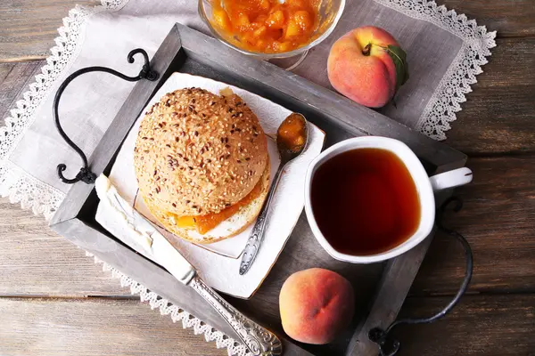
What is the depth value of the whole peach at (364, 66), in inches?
23.2 in
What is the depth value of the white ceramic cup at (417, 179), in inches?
21.3 in
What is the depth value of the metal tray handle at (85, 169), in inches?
23.7 in
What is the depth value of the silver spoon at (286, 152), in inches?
23.5 in
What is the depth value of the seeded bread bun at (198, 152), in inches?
22.3 in
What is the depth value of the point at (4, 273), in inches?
25.7 in
